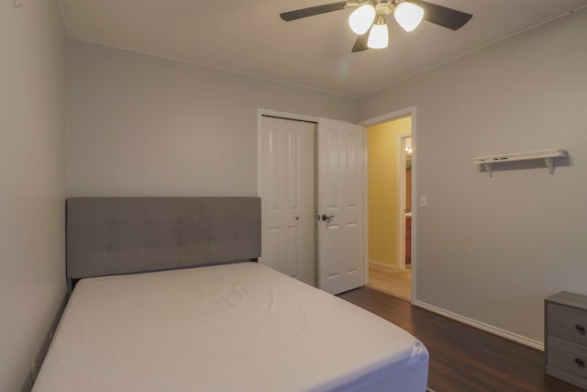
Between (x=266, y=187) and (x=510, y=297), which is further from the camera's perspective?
(x=266, y=187)

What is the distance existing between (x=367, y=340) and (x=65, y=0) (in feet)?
8.79

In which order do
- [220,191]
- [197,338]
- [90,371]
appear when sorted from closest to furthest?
1. [90,371]
2. [197,338]
3. [220,191]

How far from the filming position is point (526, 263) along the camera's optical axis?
2.29 metres

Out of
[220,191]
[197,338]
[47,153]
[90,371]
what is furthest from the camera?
[220,191]

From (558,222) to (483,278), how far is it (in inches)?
29.1

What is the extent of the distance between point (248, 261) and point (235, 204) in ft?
2.04

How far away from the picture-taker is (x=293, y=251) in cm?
337

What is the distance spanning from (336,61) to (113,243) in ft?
8.29

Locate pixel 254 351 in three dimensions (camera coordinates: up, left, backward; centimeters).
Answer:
(-62, 16, -116)

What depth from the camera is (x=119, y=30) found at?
7.31ft

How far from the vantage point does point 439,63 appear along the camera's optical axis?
9.33 ft

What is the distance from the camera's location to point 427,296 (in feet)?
9.89

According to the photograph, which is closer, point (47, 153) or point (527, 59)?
point (47, 153)

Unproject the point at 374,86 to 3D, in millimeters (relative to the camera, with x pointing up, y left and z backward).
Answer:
(1303, -969, -3457)

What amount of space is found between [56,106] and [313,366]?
2135 mm

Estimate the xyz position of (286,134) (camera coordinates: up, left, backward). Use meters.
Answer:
(0.71, 0.08, -3.33)

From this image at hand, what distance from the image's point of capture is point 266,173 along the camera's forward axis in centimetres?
319

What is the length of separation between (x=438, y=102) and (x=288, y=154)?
164 cm

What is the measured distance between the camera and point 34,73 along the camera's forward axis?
1.32 m

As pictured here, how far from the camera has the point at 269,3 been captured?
1.92 metres

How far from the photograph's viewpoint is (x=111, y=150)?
7.97 feet

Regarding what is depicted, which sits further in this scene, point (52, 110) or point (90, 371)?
point (52, 110)
